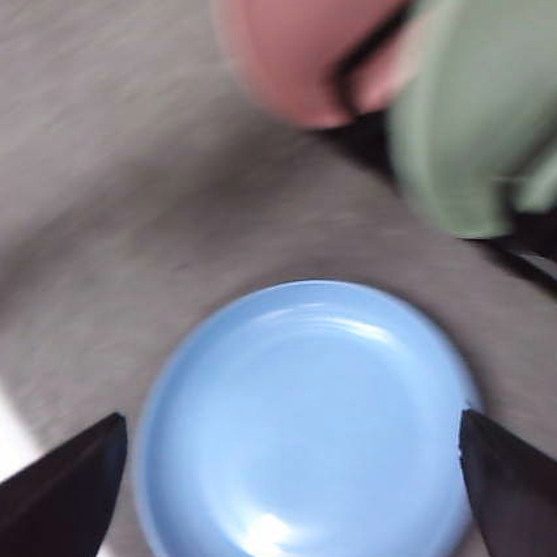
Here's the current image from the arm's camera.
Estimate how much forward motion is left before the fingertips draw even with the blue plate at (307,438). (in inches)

Still 7.6 inches.

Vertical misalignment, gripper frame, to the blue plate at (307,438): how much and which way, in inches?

5.5 inches down.

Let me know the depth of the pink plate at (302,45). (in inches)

Roughly 15.8 inches.

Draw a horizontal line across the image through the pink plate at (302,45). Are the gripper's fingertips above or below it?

In the image, the gripper's fingertips are below the pink plate at (302,45).

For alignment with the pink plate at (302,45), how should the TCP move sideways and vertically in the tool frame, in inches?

Shift it 0.3 inches right and 3.2 inches up.

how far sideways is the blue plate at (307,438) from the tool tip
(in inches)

My estimate is 0.3 inches right.

